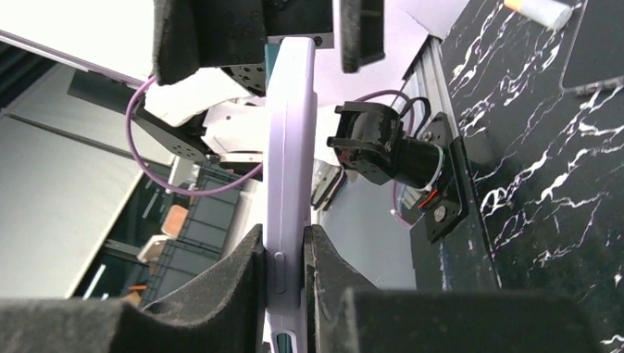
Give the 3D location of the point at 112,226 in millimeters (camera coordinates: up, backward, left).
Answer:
(-355, -2805, 1413)

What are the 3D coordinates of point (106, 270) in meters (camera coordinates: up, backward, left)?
(-0.633, -2.671, 1.394)

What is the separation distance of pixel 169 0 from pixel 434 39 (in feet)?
2.106

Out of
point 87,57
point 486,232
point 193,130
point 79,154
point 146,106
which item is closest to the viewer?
point 486,232

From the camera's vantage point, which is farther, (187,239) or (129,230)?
(129,230)

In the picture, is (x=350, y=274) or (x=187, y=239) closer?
(x=350, y=274)

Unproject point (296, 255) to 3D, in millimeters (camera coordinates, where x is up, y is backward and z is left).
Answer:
(-23, -118, 5)

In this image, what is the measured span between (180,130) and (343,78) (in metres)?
0.382

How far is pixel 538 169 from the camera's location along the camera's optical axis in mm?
361

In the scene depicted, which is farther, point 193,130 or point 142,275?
point 142,275

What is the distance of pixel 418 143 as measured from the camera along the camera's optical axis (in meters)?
0.515

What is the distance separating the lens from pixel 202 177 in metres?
2.820

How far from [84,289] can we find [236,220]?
1072mm

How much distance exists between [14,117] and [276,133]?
3730mm

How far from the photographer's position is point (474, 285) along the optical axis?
15.43 inches

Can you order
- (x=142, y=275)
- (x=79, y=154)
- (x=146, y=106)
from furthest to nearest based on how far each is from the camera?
(x=79, y=154)
(x=142, y=275)
(x=146, y=106)

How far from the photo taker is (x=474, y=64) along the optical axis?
0.546 metres

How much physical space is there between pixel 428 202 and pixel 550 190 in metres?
0.190

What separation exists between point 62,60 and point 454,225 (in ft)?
2.728

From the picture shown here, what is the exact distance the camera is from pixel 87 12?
29.47 inches

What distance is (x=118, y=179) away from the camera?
299.5cm

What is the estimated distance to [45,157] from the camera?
292.0 cm

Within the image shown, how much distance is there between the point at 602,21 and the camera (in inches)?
13.17
